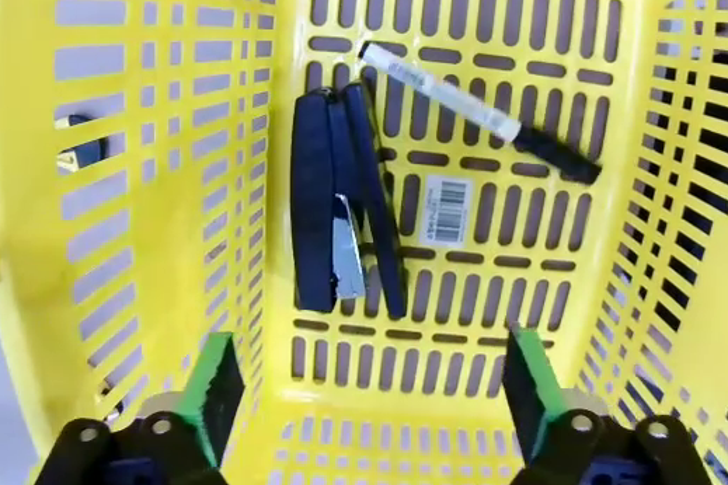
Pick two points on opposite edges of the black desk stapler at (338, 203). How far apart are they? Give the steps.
Actual size: about 4.8 cm
Endpoints: (291, 208), (388, 199)
Apparent size = sqrt((388 - 291)^2 + (208 - 199)^2) = 97 px
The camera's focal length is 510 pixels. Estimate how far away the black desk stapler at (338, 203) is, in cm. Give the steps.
Distance from the camera = focal length * actual size / apparent size = 510 * 4.8 / 97 = 25.2 cm
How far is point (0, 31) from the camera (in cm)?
8.1
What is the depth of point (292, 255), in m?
0.281
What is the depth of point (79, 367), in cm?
11.9
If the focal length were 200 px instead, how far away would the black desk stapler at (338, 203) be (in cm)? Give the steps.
Distance from the camera = focal length * actual size / apparent size = 200 * 4.8 / 97 = 9.9 cm
